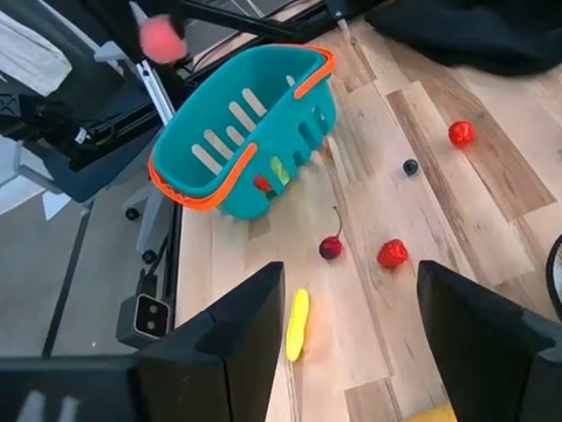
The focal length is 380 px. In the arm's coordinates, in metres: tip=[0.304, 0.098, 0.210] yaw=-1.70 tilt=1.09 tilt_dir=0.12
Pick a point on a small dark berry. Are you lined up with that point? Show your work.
Small dark berry: pixel (410, 168)
Spot straight below the gripper: (473, 414)
Error right in the image ~ -0.006 m
Error up in the image ~ 0.231 m
Image right, in the arm's axes = (cos(yaw), sin(yaw)) = (cos(-1.70), sin(-1.70)) = (-0.129, -0.992)
Image up, in the arm's axes = (-sin(yaw), cos(yaw)) = (0.992, -0.129)
Move = error right * image right + error up * image up = -0.006 * (-0.129, -0.992) + 0.231 * (0.992, -0.129) = (0.230, -0.024) m
New position = tip + move = (0.304, 0.098) + (0.230, -0.024) = (0.534, 0.074) m
Distance to move = sqrt(0.230**2 + (-0.024)**2) = 0.231 m
Lined up (within 0.02 m)? 0.231 >= 0.02, so no
